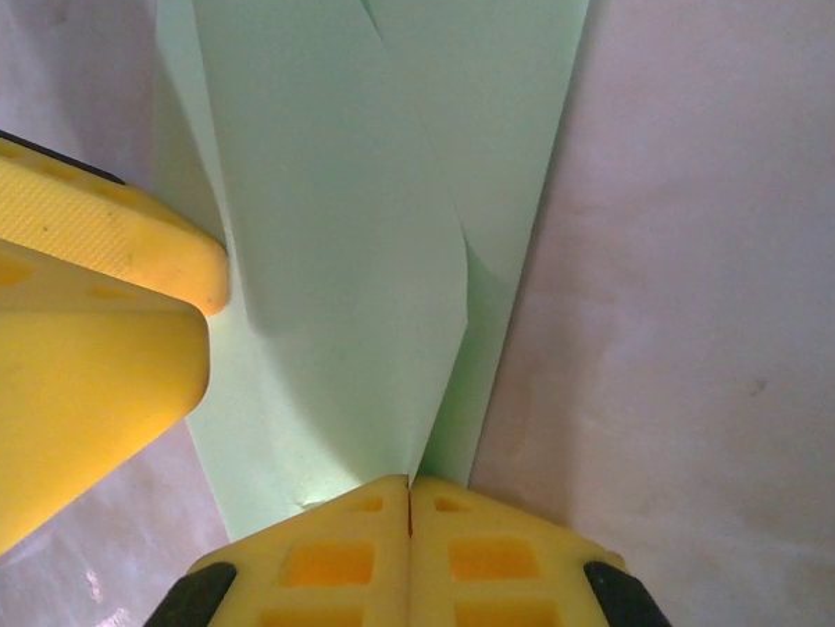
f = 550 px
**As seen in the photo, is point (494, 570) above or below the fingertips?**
below

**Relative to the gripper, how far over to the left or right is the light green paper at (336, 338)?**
0.5 inches left

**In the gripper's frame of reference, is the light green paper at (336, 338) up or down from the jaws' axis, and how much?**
0.9 inches up

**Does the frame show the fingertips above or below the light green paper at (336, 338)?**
below

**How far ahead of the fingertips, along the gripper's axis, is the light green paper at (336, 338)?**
0.8 inches

